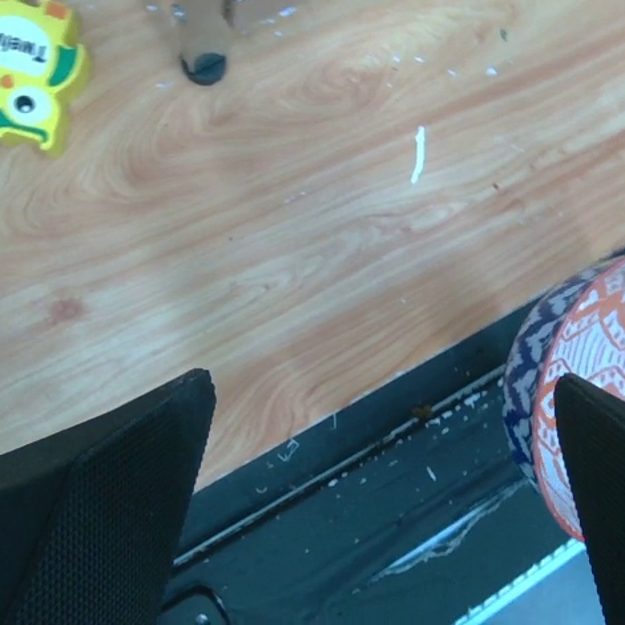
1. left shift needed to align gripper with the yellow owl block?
yep
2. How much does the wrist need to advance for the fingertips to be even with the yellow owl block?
Around 16.7 cm forward.
